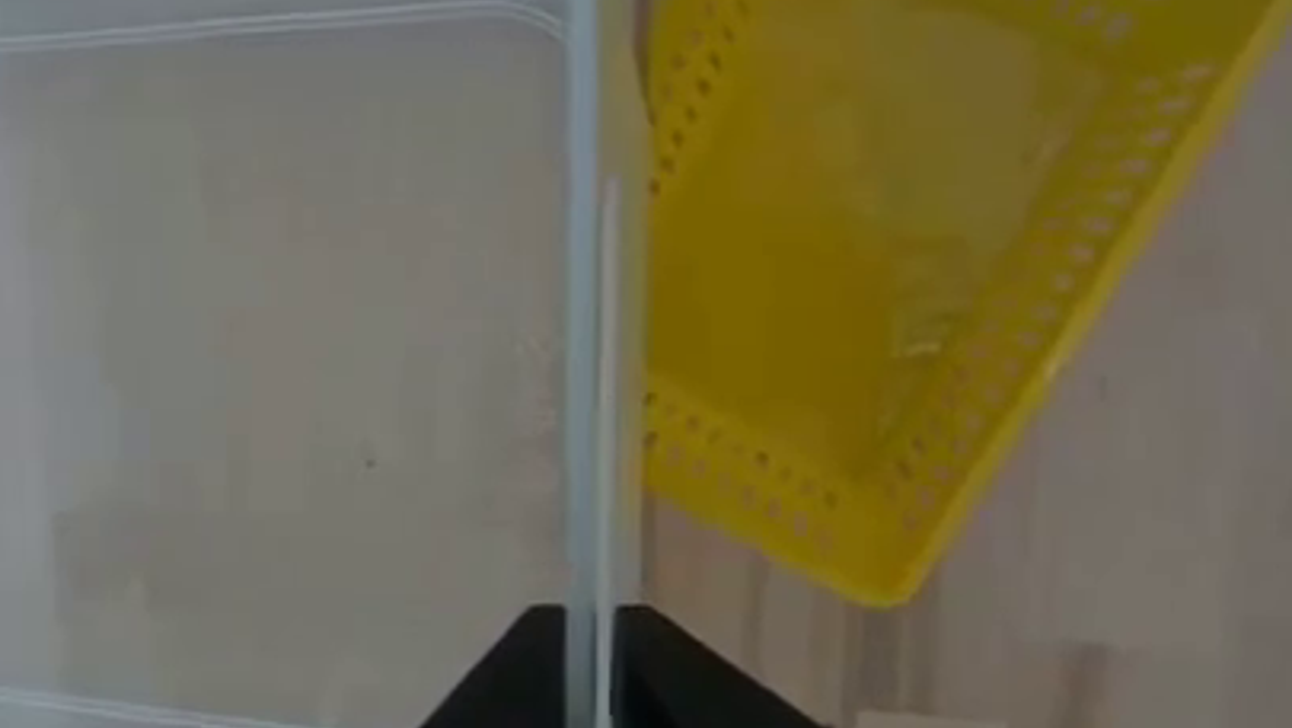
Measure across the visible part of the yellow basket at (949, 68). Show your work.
Real size ≈ 13.2 cm
Edge pixels: (654, 36), (1103, 306)
Apparent size = √((1103 - 654)² + (306 - 36)²) = 524 px
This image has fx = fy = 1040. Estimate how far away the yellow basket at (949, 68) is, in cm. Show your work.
Distance from the camera = focal length × real size / apparent size = 1040 × 13.2 / 524 = 26.2 cm
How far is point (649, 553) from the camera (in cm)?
31.0
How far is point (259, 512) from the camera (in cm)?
17.8
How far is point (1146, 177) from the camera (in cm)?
21.7
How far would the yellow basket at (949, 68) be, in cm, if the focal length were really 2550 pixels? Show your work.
Distance from the camera = focal length × real size / apparent size = 2550 × 13.2 / 524 = 64.2 cm
